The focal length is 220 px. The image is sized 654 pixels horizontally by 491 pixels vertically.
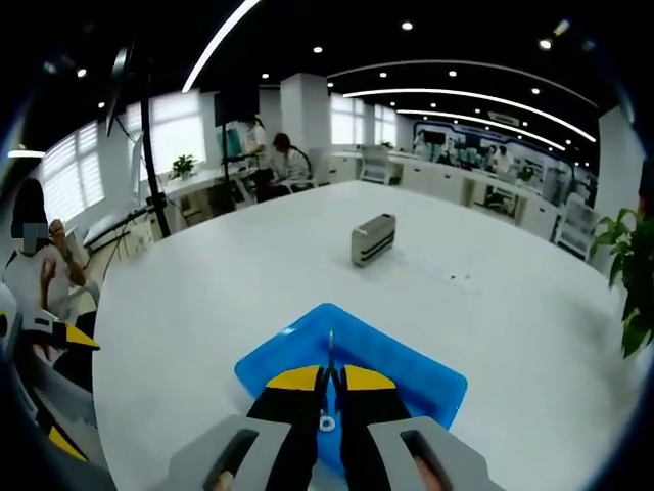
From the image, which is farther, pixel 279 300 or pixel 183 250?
pixel 183 250

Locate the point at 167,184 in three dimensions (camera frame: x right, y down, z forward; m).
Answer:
(-2.069, -0.990, 2.046)

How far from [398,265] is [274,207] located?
1.590 feet

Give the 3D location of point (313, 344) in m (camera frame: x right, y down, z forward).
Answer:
(-0.018, 0.092, 0.230)

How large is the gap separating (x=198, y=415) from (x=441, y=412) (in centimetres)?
24.3

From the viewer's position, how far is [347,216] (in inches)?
23.77

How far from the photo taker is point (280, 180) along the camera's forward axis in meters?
2.171

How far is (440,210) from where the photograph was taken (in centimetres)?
68.3

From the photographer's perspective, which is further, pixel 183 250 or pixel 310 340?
pixel 183 250

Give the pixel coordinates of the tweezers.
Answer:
(331, 355)

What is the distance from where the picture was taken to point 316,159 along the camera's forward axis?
7.221 ft

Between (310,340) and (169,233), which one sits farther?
(169,233)

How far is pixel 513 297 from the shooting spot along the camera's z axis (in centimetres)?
28.7

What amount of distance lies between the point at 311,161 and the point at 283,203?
1730mm

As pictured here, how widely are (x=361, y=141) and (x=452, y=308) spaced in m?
6.275

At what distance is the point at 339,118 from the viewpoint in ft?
15.546

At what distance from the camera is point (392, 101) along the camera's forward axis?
15.940 feet

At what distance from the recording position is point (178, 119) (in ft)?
8.357

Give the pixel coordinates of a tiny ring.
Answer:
(325, 421)
